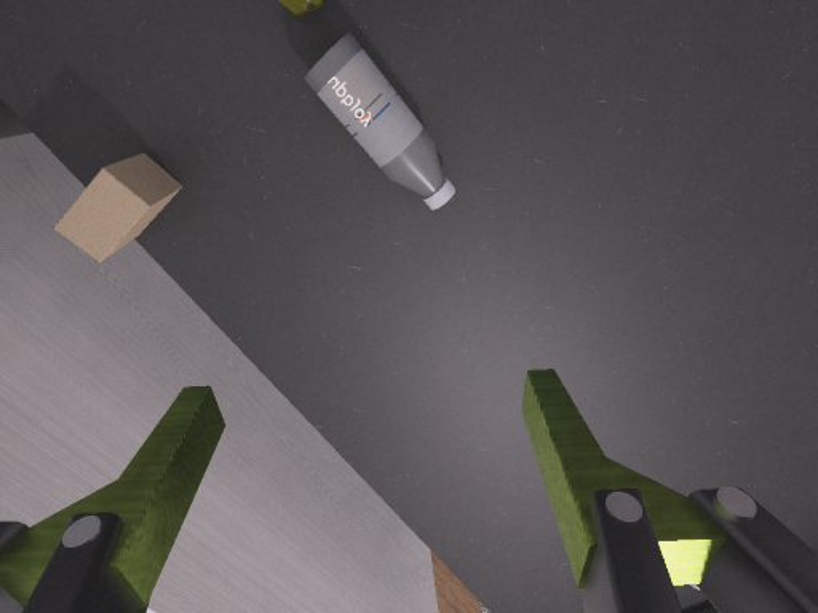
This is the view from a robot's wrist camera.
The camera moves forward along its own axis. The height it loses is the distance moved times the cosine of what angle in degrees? about 28°
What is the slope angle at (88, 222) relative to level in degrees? about 0°
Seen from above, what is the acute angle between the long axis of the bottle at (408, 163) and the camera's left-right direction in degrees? about 50°
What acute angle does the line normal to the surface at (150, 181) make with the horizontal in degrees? about 0°
